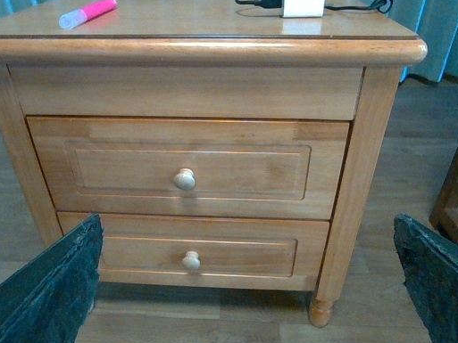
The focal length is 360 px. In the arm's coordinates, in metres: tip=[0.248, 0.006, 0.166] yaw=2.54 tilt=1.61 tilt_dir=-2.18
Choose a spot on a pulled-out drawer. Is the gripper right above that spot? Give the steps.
Pulled-out drawer: at (150, 249)
Going straight down, the gripper lands: below the image
Error right in the image ≈ -0.108 m
Error up in the image ≈ 0.303 m
Image right, in the arm's axes = (cos(yaw), sin(yaw)) = (cos(2.54), sin(2.54)) = (-0.824, 0.566)
Image up, in the arm's axes = (-sin(yaw), cos(yaw)) = (-0.566, -0.824)
Move = error right × image right + error up × image up = -0.108 × (-0.824, 0.566) + 0.303 × (-0.566, -0.824) = (-0.083, -0.311) m
New position = tip + move = (0.248, 0.006) + (-0.083, -0.311) = (0.165, -0.305) m
Length of the move = √((-0.083)² + (-0.311)²) = 0.322 m
Lined up (within 0.02 m)? 0.322 ≥ 0.02, so no
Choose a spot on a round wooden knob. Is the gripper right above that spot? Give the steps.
Round wooden knob: at (183, 180)
Going straight down, the gripper lands: below the image
Error right in the image ≈ -0.048 m
Error up in the image ≈ 0.270 m
Image right, in the arm's axes = (cos(yaw), sin(yaw)) = (cos(2.54), sin(2.54)) = (-0.824, 0.566)
Image up, in the arm's axes = (-sin(yaw), cos(yaw)) = (-0.566, -0.824)
Move = error right × image right + error up × image up = -0.048 × (-0.824, 0.566) + 0.270 × (-0.566, -0.824) = (-0.113, -0.250) m
New position = tip + move = (0.248, 0.006) + (-0.113, -0.250) = (0.135, -0.244) m
Length of the move = √((-0.113)² + (-0.250)²) = 0.274 m
Lined up (within 0.02 m)? 0.274 ≥ 0.02, so no
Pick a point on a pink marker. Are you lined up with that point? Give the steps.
Pink marker: at (70, 20)
Going straight down, the gripper lands: below the image
Error right in the image ≈ -0.157 m
Error up in the image ≈ 0.308 m
Image right, in the arm's axes = (cos(yaw), sin(yaw)) = (cos(2.54), sin(2.54)) = (-0.824, 0.566)
Image up, in the arm's axes = (-sin(yaw), cos(yaw)) = (-0.566, -0.824)
Move = error right × image right + error up × image up = -0.157 × (-0.824, 0.566) + 0.308 × (-0.566, -0.824) = (-0.045, -0.343) m
New position = tip + move = (0.248, 0.006) + (-0.045, -0.343) = (0.203, -0.337) m
Length of the move = √((-0.045)² + (-0.343)²) = 0.346 m
Lined up (within 0.02 m)? 0.346 ≥ 0.02, so no
